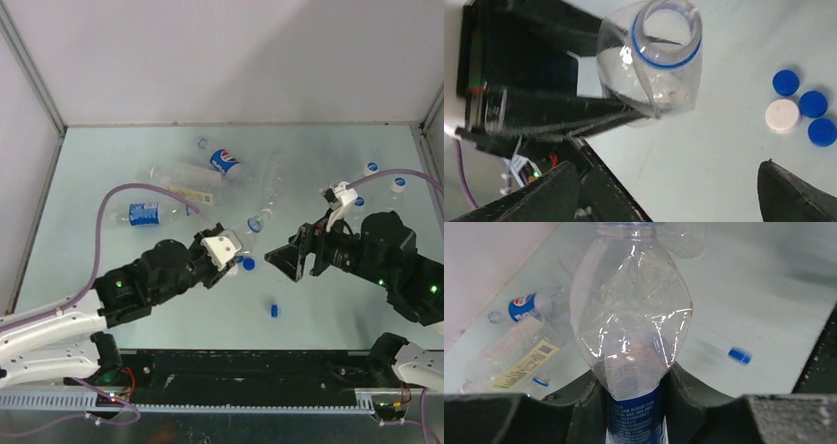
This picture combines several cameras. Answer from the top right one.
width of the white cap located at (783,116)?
4.1 cm.

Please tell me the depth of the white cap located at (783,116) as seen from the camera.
42.0 cm.

